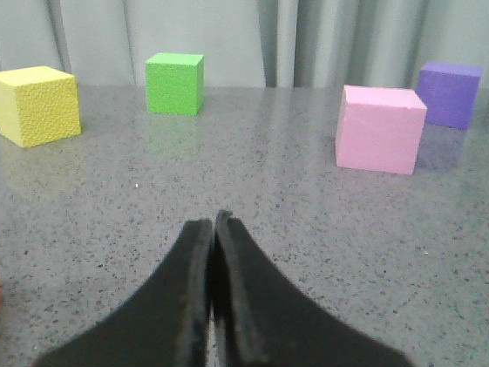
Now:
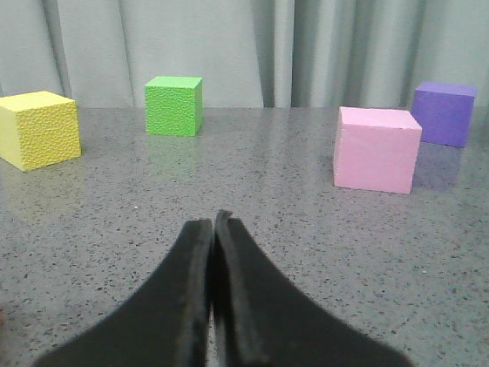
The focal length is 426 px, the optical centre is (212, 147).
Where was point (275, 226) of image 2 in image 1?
[277, 205]
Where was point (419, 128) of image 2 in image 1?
[424, 108]
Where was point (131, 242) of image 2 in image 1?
[131, 220]
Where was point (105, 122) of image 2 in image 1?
[106, 100]
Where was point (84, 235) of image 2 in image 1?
[85, 213]
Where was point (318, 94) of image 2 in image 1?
[321, 74]
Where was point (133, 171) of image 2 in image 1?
[134, 149]
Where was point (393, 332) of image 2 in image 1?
[394, 312]
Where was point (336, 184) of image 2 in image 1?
[339, 164]
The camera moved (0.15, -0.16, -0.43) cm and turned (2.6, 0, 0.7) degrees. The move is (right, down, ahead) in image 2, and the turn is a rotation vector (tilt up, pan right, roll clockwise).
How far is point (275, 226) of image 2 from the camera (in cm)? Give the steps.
Match in image 1: (277, 205)
Lens distortion: small
Without the rotation = (277, 205) rotated by (-2.6, 0, -0.7) degrees = (278, 224)
Disparity in x = 278 - 275 = 3 px, too small to triangulate
Depth by eye ≈ 31.6 cm
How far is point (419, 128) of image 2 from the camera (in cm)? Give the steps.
Match in image 1: (424, 108)
Lens distortion: small
Without the rotation = (424, 108) rotated by (-2.6, 0, -0.7) degrees = (423, 125)
Disparity in x = 423 - 419 = 4 px, too small to triangulate
Depth by eye ≈ 35.1 cm
